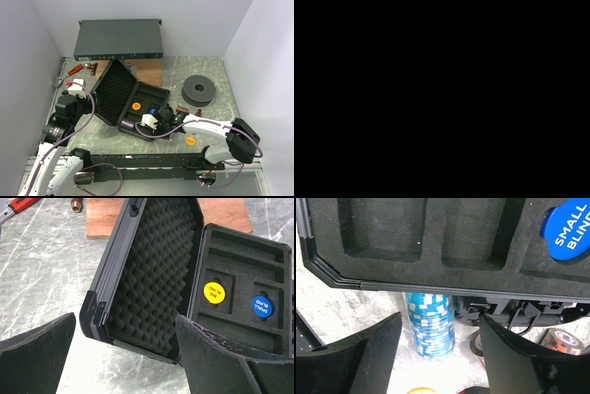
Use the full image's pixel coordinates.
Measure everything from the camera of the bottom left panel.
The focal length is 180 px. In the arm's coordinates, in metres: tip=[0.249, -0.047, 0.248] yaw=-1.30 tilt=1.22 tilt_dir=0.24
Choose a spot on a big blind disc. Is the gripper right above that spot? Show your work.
Big blind disc: pixel (213, 293)
Going straight down, the gripper lands at: (121, 331)
Gap right in the image ≈ 0.200 m
Gap up in the image ≈ 0.103 m
Image right, in the arm's axes = (cos(yaw), sin(yaw)) = (cos(-1.30), sin(-1.30)) = (0.267, -0.964)
Image up, in the arm's axes = (-sin(yaw), cos(yaw)) = (0.964, 0.267)
Move = gap right × image right + gap up × image up = 0.200 × (0.267, -0.964) + 0.103 × (0.964, 0.267) = (0.153, -0.165) m
Goal = tip + move = (0.249, -0.047) + (0.153, -0.165) = (0.402, -0.212) m
Distance to move = √(0.153² + (-0.165)²) = 0.225 m
Lined up (within 0.02 m)? 0.225 ≥ 0.02, so no
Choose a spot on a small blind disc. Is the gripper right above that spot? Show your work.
Small blind disc: pixel (262, 306)
Going straight down, the gripper lands at: (121, 331)
Gap right in the image ≈ 0.304 m
Gap up in the image ≈ 0.075 m
Image right, in the arm's axes = (cos(yaw), sin(yaw)) = (cos(-1.30), sin(-1.30)) = (0.267, -0.964)
Image up, in the arm's axes = (-sin(yaw), cos(yaw)) = (0.964, 0.267)
Move = gap right × image right + gap up × image up = 0.304 × (0.267, -0.964) + 0.075 × (0.964, 0.267) = (0.153, -0.273) m
Goal = tip + move = (0.249, -0.047) + (0.153, -0.273) = (0.402, -0.320) m
Distance to move = √(0.153² + (-0.273)²) = 0.313 m
Lined up (within 0.02 m)? 0.313 ≥ 0.02, so no
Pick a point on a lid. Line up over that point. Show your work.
Lid: pixel (150, 280)
Going straight down, the gripper lands at: (121, 331)
Gap right in the image ≈ 0.043 m
Gap up in the image ≈ 0.084 m
Image right, in the arm's axes = (cos(yaw), sin(yaw)) = (cos(-1.30), sin(-1.30)) = (0.267, -0.964)
Image up, in the arm's axes = (-sin(yaw), cos(yaw)) = (0.964, 0.267)
Move = gap right × image right + gap up × image up = 0.043 × (0.267, -0.964) + 0.084 × (0.964, 0.267) = (0.092, -0.019) m
Goal = tip + move = (0.249, -0.047) + (0.092, -0.019) = (0.341, -0.066) m
Distance to move = √(0.092² + (-0.019)²) = 0.094 m
Already lined up (within 0.02 m)? 0.094 ≥ 0.02, so no
